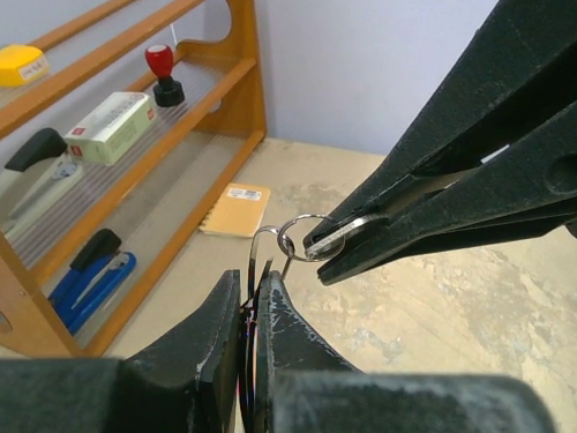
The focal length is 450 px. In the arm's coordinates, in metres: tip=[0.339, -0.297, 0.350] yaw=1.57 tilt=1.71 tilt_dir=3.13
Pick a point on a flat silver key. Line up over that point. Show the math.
Flat silver key: pixel (339, 238)
Spot straight below the gripper: below the picture
Offset right in the picture ≈ 0.029 m
Offset up in the picture ≈ -0.005 m, after correcting for the viewing angle (in raw pixels, the point is above the landing spot)
Picture right, in the arm's axes = (cos(yaw), sin(yaw)) = (cos(1.57), sin(1.57)) = (0.001, 1.000)
Picture up, in the arm's axes = (-sin(yaw), cos(yaw)) = (-1.000, 0.001)
Move = offset right × picture right + offset up × picture up = 0.029 × (0.001, 1.000) + (-0.005) × (-1.000, 0.001) = (0.005, 0.029) m
New position = tip + move = (0.339, -0.297) + (0.005, 0.029) = (0.344, -0.268) m
Distance to move = √(0.005² + 0.029²) = 0.029 m
Already lined up (within 0.02 m)? 0.029 ≥ 0.02, so no
